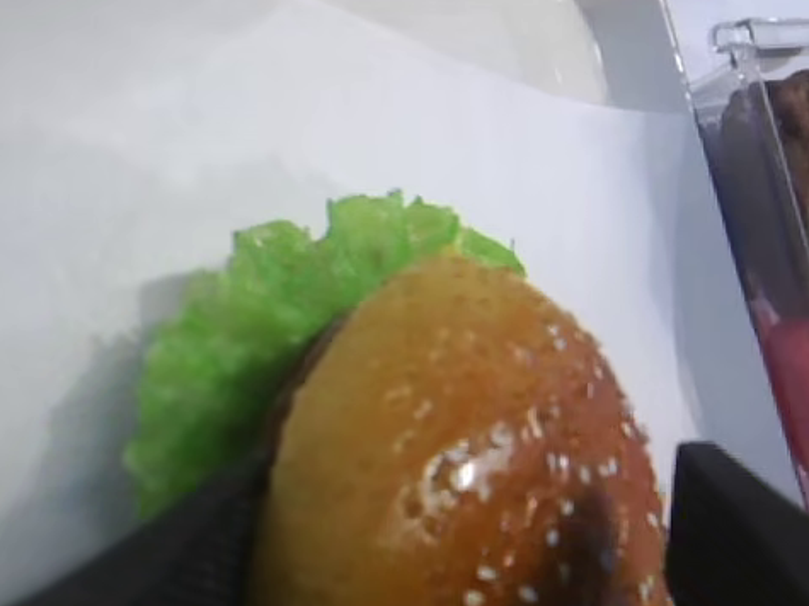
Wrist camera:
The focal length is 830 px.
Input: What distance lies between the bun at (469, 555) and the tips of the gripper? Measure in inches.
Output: Roughly 1.0 in.
